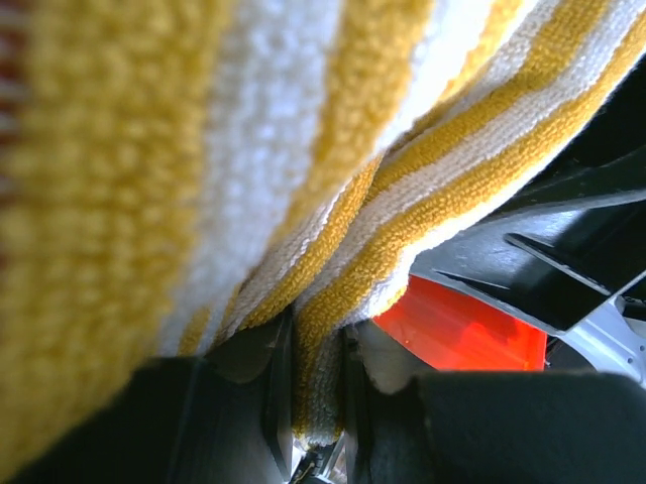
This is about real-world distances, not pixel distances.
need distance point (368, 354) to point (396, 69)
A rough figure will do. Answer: They're about 6 cm apart.
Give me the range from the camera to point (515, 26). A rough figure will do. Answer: About 9 cm from the camera.
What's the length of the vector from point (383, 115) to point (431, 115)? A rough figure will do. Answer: It's about 3 cm.
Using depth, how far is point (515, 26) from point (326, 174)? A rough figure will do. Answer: It's about 5 cm.
